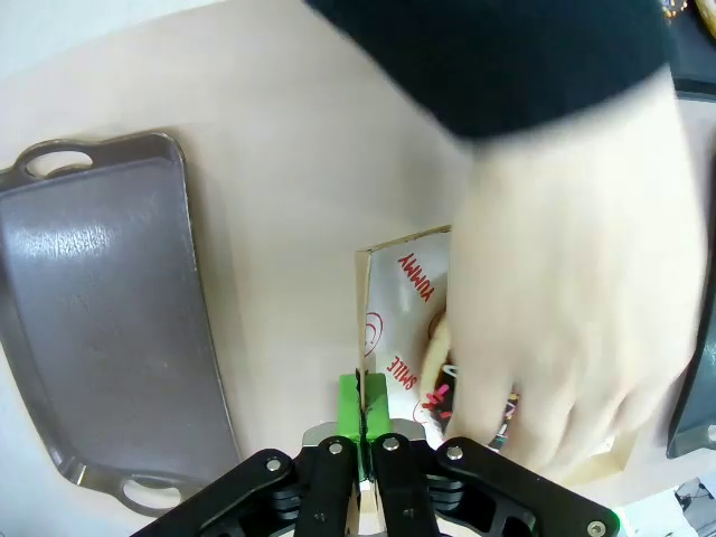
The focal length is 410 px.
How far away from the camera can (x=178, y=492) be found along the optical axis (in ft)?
1.293

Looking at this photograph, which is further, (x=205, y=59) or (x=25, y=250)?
(x=25, y=250)

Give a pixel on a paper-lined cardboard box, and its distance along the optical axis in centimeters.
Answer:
(392, 303), 14.0 centimeters

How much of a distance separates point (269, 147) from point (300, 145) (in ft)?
0.080

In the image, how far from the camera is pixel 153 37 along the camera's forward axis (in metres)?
0.267

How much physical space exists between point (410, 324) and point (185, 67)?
0.275 metres

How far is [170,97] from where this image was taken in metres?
0.283

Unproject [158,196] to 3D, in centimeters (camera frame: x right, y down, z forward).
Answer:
(-16.4, -6.4, 30.2)

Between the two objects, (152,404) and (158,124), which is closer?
(158,124)

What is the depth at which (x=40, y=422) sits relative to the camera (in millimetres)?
366

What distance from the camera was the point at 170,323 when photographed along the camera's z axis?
33.3 cm

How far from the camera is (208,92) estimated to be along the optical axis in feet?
0.924

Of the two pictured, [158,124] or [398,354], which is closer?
[398,354]

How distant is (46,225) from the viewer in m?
0.311

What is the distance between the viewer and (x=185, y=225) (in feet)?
1.012

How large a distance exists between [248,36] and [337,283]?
0.211 meters

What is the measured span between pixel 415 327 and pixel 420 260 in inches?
1.01

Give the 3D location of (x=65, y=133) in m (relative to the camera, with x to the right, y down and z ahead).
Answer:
(-0.269, -0.130, 0.289)
